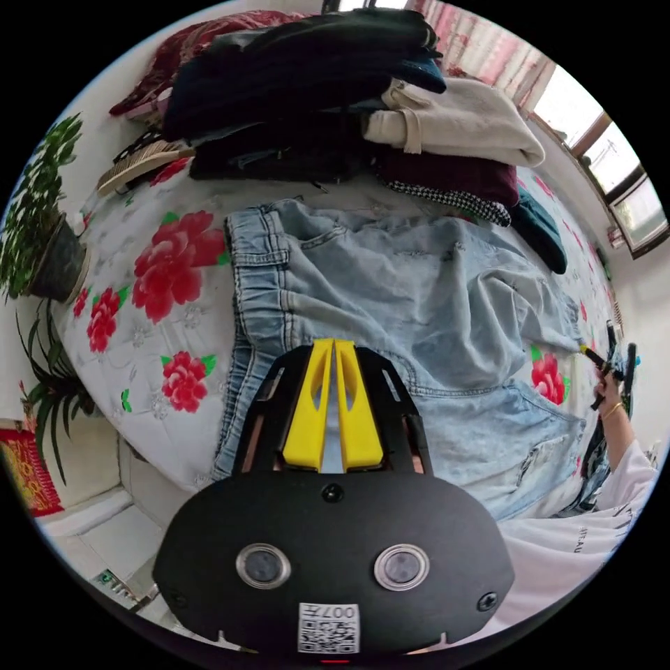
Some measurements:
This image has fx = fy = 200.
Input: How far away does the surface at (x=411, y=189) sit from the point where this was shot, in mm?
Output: 244
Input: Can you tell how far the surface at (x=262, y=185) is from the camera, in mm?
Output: 236
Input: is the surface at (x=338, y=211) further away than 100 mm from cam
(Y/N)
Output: Y
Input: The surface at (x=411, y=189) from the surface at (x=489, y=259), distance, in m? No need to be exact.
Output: 0.17
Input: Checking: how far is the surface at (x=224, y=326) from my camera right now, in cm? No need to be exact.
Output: 20
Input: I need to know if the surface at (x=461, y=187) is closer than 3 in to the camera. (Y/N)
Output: N
